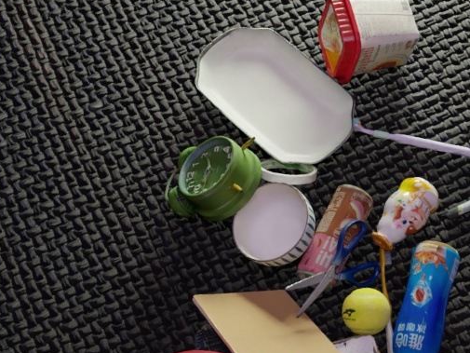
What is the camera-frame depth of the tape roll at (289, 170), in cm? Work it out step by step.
Edges: (261, 169), (317, 177)
Actual span parallel to the image plane ~ 8.1 cm
Span in the image = sqrt((317 - 261)**2 + (177 - 169)**2) = 57 px
Focal length ~ 850 px
Depth = focal length * actual span / span in the image = 850 * 8.1 / 57 = 120.8 cm
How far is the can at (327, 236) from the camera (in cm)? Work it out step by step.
Edges: (352, 184), (301, 278)
Actual span parallel to the image plane ~ 14.9 cm
Span in the image = sqrt((352 - 301)**2 + (278 - 184)**2) = 107 px
Depth = focal length * actual span / span in the image = 850 * 14.9 / 107 = 118.4 cm
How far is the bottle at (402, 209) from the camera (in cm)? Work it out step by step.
Edges: (431, 183), (379, 245)
Actual span parallel to the image plane ~ 11.5 cm
Span in the image = sqrt((431 - 379)**2 + (245 - 183)**2) = 81 px
Depth = focal length * actual span / span in the image = 850 * 11.5 / 81 = 120.7 cm
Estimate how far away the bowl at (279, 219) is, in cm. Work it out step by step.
Edges: (232, 223), (315, 223)
Actual span parallel to the image plane ~ 11.7 cm
Span in the image = 315 - 232 = 83 px
Depth = focal length * actual span / span in the image = 850 * 11.7 / 83 = 119.8 cm
